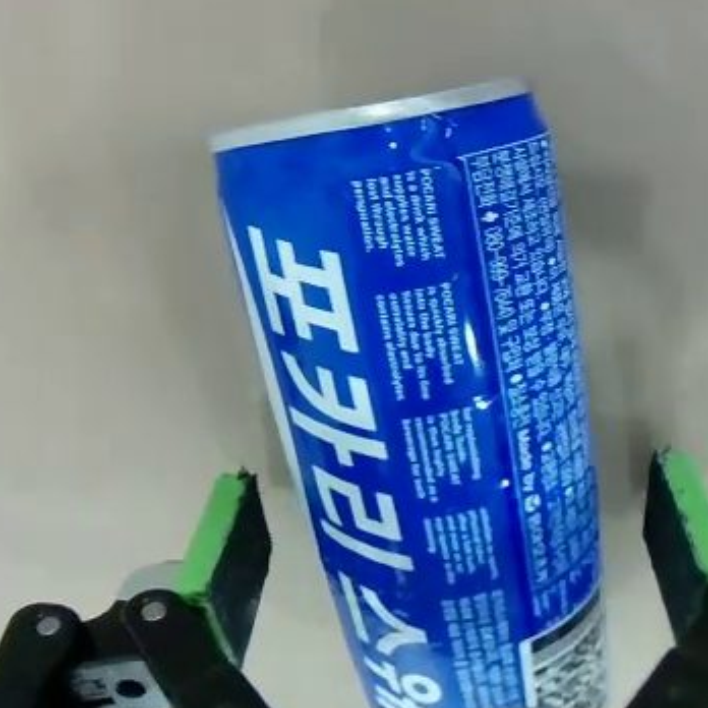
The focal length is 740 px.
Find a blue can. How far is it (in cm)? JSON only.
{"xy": [418, 363], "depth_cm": 9.8}
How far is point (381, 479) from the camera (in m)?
0.104
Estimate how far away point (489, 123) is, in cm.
9.7
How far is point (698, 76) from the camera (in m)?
0.137
